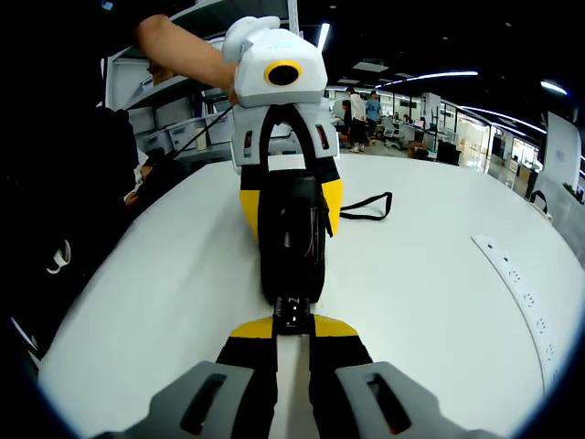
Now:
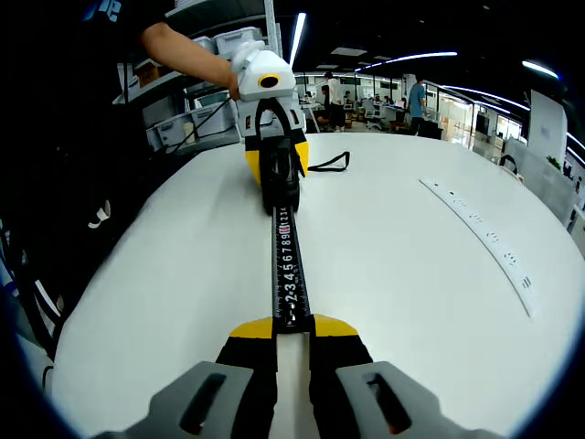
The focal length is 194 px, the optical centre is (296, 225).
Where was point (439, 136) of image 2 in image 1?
[457, 160]
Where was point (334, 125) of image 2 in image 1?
[352, 142]
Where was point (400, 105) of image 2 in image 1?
[420, 125]
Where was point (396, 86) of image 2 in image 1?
[415, 105]
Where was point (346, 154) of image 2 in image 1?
[387, 195]
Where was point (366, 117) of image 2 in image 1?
[384, 135]
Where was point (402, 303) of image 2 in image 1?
out of view
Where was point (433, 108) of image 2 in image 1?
[451, 129]
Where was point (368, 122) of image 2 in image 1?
[387, 140]
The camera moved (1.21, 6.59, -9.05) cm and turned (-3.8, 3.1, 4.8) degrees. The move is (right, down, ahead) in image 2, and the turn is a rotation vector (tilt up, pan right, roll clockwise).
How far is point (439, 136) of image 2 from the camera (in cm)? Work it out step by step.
Match in image 1: (457, 160)
Lens distortion: too large to triangulate
Depth by eye ~ 330.1 cm
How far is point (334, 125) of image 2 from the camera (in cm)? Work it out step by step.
Match in image 1: (352, 142)
Lens distortion: too large to triangulate
Depth by eye ~ 373.4 cm
